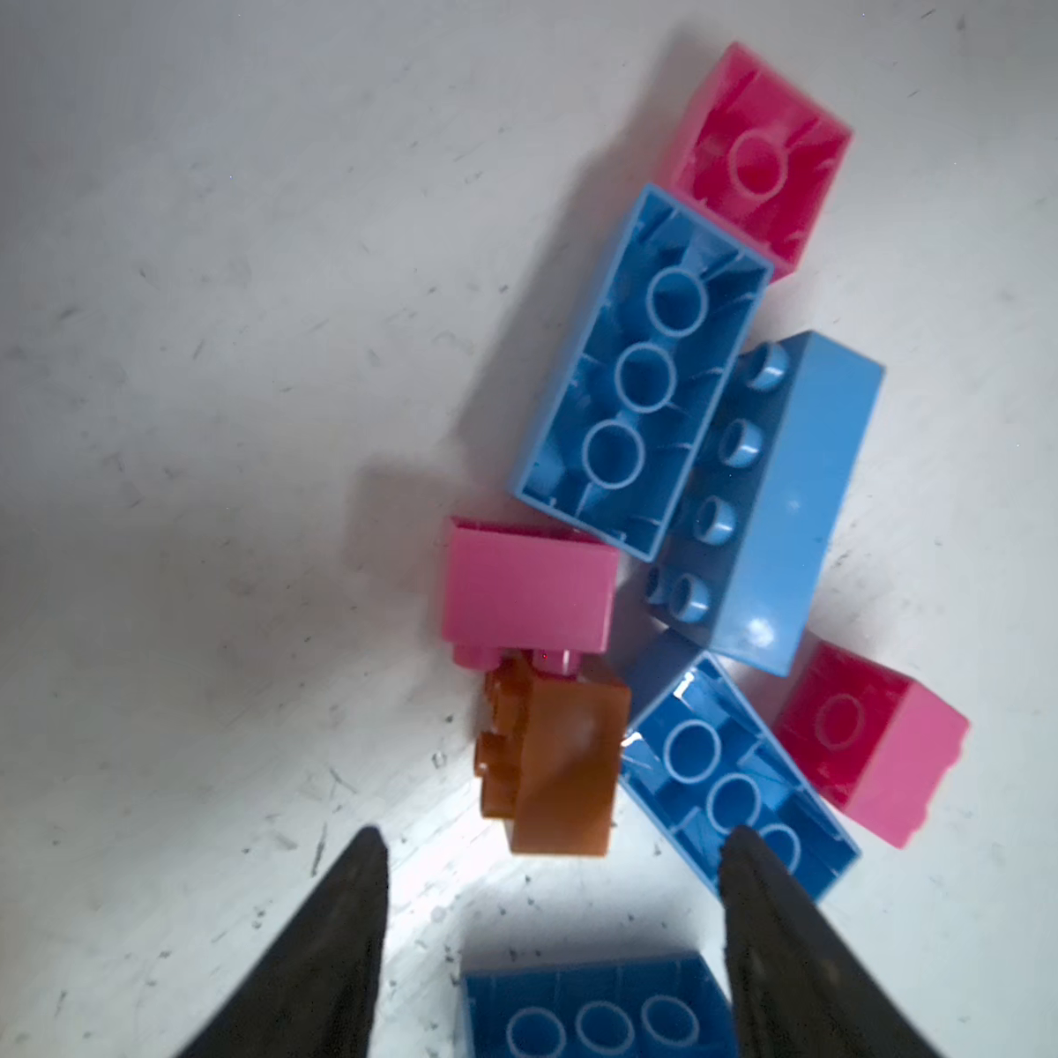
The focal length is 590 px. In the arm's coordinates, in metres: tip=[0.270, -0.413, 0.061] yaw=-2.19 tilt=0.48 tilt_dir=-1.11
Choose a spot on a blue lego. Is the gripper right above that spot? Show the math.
Blue lego: at (733, 582)
Spot straight below the gripper: (529, 801)
Offset right in the image ~ 0.041 m
Offset up in the image ~ 0.037 m
Image right, in the arm's axes = (cos(yaw), sin(yaw)) = (cos(-2.19), sin(-2.19)) = (-0.580, -0.814)
Image up, in the arm's axes = (-sin(yaw), cos(yaw)) = (0.814, -0.580)
Move = offset right * image right + offset up * image up = 0.041 * (-0.580, -0.814) + 0.037 * (0.814, -0.580) = (0.006, -0.055) m
Target = tip + move = (0.270, -0.413) + (0.006, -0.055) = (0.276, -0.468) m
Length of the move = sqrt(0.006**2 + (-0.055)**2) = 0.055 m
Lined up (within 0.02 m)? 0.055 >= 0.02, so no
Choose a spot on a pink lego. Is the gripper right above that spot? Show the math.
Pink lego: at (868, 733)
Spot straight below the gripper: (529, 801)
Offset right in the image ~ 0.078 m
Offset up in the image ~ 0.003 m
Image right, in the arm's axes = (cos(yaw), sin(yaw)) = (cos(-2.19), sin(-2.19)) = (-0.580, -0.814)
Image up, in the arm's axes = (-sin(yaw), cos(yaw)) = (0.814, -0.580)
Move = offset right * image right + offset up * image up = 0.078 * (-0.580, -0.814) + 0.003 * (0.814, -0.580) = (-0.043, -0.065) m
Target = tip + move = (0.270, -0.413) + (-0.043, -0.065) = (0.227, -0.478) m
Length of the move = sqrt((-0.043)**2 + (-0.065)**2) = 0.078 m
Lined up (within 0.02 m)? 0.078 >= 0.02, so no
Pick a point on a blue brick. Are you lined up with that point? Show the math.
Blue brick: at (710, 777)
Spot straight below the gripper: (529, 801)
Offset right in the image ~ 0.044 m
Offset up in the image ~ -0.007 m, ignoring height (the point only appears above the landing spot because of the viewpoint)
Image right, in the arm's axes = (cos(yaw), sin(yaw)) = (cos(-2.19), sin(-2.19)) = (-0.580, -0.814)
Image up, in the arm's axes = (-sin(yaw), cos(yaw)) = (0.814, -0.580)
Move = offset right * image right + offset up * image up = 0.044 * (-0.580, -0.814) + (-0.007) * (0.814, -0.580) = (-0.031, -0.032) m
Target = tip + move = (0.270, -0.413) + (-0.031, -0.032) = (0.239, -0.445) m
Length of the move = sqrt((-0.031)**2 + (-0.032)**2) = 0.045 m
Lined up (within 0.02 m)? 0.045 >= 0.02, so no
